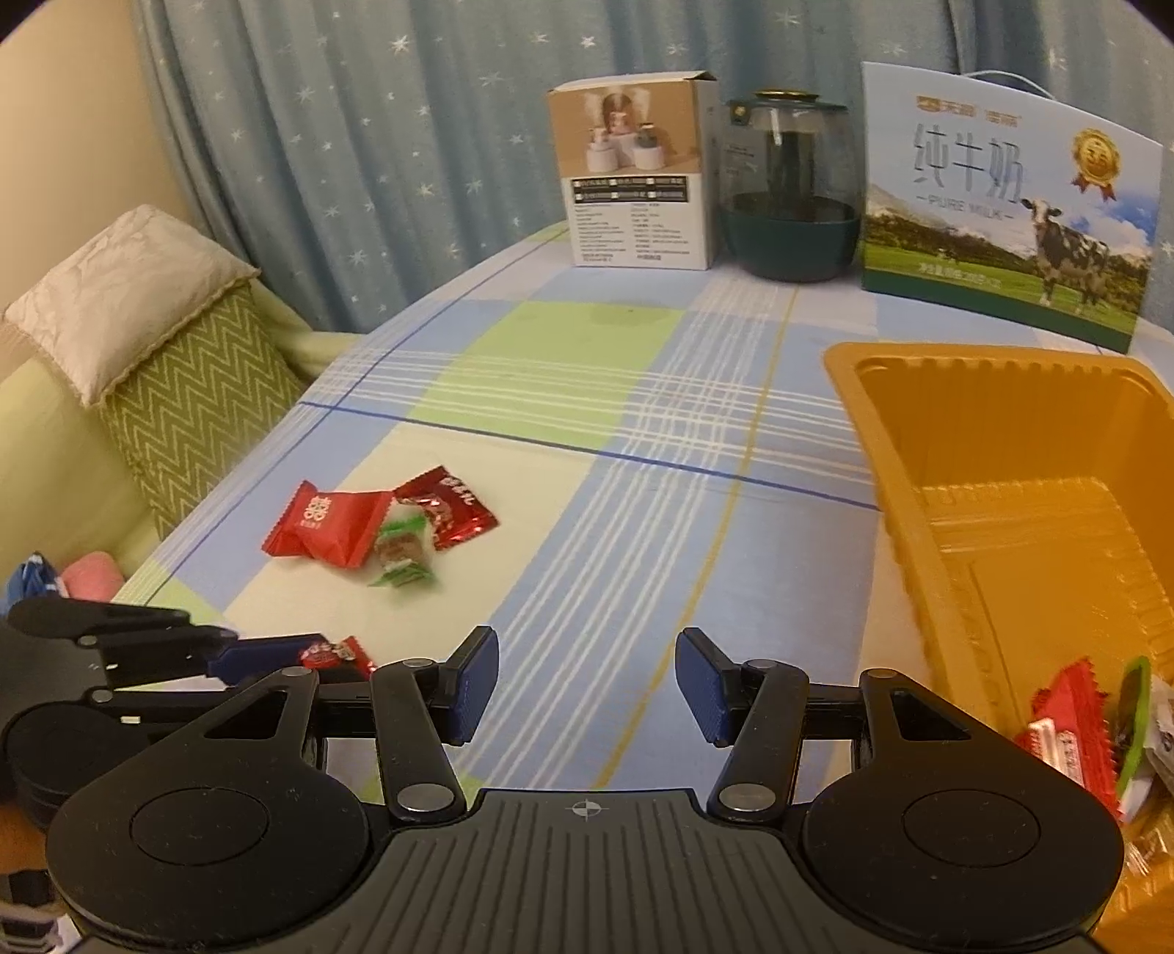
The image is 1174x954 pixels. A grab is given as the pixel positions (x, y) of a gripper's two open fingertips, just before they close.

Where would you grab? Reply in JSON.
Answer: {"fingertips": [[338, 588], [413, 473]]}

